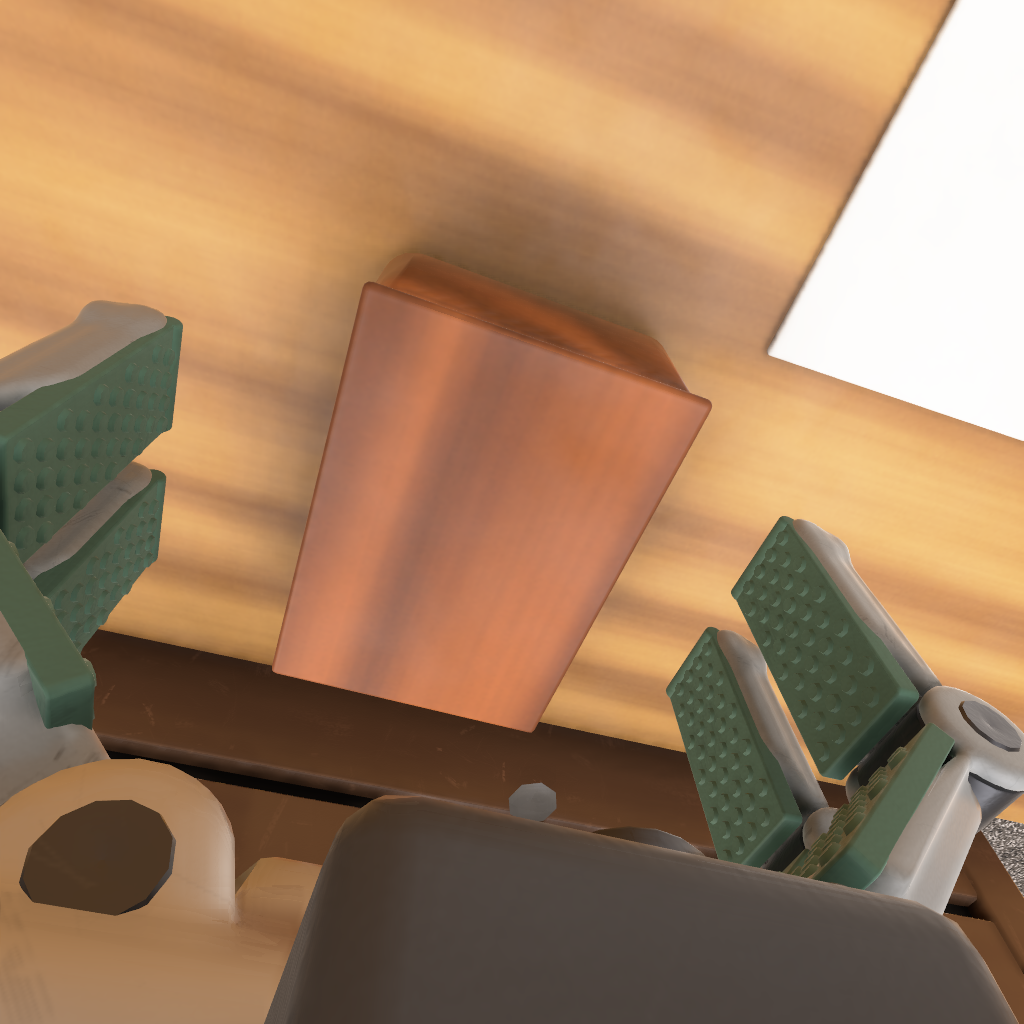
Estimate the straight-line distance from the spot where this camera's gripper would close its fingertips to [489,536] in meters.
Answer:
0.057

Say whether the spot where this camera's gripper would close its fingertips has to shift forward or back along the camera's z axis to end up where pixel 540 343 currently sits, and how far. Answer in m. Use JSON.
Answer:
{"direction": "forward", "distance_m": 0.028}

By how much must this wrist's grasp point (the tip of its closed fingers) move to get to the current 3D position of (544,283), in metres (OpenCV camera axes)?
(0.019, -0.072, 0.068)

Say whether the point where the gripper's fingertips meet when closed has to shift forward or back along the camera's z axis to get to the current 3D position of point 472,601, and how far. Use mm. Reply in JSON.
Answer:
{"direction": "forward", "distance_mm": 69}

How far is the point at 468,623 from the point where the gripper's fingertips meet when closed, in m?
0.079

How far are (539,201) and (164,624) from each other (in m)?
0.211

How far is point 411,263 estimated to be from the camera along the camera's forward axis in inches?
7.18

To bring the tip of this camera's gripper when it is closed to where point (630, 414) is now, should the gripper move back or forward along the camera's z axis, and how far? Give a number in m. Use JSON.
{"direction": "forward", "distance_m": 0.037}

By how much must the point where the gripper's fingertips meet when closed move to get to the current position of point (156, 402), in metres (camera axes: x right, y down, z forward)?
(-0.048, -0.022, -0.025)

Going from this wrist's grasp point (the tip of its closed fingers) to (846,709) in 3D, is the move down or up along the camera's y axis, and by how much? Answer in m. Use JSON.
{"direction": "down", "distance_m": 0.025}

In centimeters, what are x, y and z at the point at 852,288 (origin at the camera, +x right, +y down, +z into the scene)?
(10.0, -6.6, 20.2)

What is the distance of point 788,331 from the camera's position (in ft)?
0.685

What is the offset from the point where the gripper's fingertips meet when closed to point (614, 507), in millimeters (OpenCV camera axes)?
(37, -6, 52)

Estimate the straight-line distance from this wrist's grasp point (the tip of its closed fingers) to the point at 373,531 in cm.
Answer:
6.3

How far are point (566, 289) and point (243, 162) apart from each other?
9.5cm

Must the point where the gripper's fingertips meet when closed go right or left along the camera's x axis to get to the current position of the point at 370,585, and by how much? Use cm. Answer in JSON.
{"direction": "left", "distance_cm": 3.2}

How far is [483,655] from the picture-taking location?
0.216 meters

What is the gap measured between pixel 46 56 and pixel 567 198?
13.6 centimetres

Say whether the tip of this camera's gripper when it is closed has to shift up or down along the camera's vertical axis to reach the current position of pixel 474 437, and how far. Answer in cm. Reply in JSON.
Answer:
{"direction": "up", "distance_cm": 2.4}

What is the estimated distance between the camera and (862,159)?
0.612 ft
